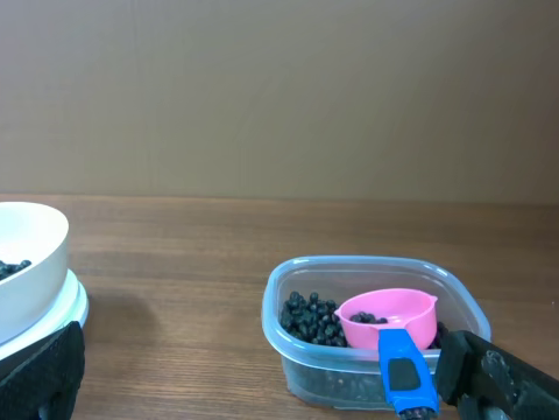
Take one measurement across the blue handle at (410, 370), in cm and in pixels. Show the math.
True span: about 2.5 cm
Opposite edges: (382, 376), (427, 368)
Span in the image = sqrt((427 - 382)^2 + (376 - 368)^2) = 46 px
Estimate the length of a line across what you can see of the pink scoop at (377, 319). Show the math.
True span: about 7.0 cm
Opposite edges: (341, 319), (436, 319)
Span in the image = 436 - 341 = 95 px
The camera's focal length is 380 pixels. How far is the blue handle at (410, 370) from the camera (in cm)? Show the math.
Depth = focal length * true span / span in the image = 380 * 2.5 / 46 = 20.7 cm
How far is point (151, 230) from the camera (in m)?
0.536
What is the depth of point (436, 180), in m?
0.614
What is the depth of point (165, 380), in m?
0.306
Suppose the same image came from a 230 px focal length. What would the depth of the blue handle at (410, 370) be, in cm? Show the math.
Depth = focal length * true span / span in the image = 230 * 2.5 / 46 = 12.5 cm
